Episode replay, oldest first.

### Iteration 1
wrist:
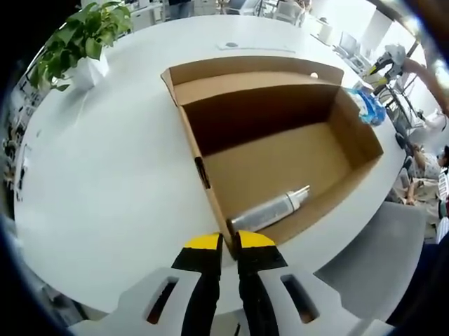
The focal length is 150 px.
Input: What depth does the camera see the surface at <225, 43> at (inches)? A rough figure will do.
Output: 14 inches
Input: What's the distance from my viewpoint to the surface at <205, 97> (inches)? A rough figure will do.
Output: 6 inches

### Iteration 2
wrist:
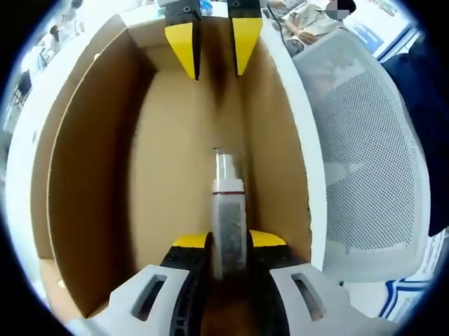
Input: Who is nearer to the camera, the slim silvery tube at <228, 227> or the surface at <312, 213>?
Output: The slim silvery tube at <228, 227>
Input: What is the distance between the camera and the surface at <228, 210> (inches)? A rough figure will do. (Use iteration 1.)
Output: 7 inches
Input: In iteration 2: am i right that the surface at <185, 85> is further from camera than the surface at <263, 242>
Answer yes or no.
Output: Yes
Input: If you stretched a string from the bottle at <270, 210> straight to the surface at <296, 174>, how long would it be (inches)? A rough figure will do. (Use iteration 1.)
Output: 3 inches
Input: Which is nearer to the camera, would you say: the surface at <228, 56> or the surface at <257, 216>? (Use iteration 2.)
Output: The surface at <257, 216>
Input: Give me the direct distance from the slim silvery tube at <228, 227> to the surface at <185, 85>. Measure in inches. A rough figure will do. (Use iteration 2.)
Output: 7 inches
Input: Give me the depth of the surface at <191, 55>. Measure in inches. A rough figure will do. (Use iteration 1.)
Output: 13 inches
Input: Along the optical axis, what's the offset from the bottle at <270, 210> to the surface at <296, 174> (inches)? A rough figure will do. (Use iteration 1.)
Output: 2 inches
